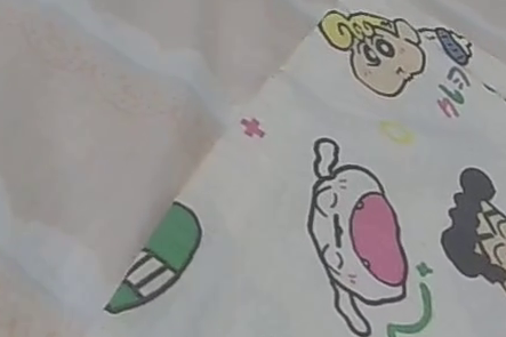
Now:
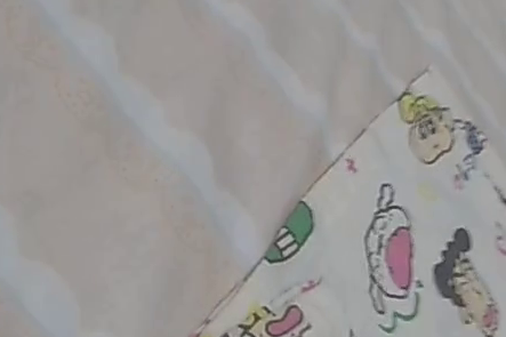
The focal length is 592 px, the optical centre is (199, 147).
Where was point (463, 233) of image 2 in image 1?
[475, 175]
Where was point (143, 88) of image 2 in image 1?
out of view
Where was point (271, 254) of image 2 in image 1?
[119, 298]
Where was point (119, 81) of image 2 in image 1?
out of view
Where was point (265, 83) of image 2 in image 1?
[96, 57]
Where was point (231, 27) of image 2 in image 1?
[35, 2]
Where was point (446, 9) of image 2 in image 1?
out of view
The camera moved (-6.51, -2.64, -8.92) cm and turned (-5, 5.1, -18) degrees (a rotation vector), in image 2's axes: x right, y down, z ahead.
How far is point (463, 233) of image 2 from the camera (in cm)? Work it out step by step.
Same point in image 1: (475, 175)
Lens distortion: too large to triangulate
Estimated depth: about 30.3 cm
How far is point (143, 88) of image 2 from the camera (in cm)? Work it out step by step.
Same point in image 1: out of view, so can't triangulate
Estimated depth: about 22.7 cm
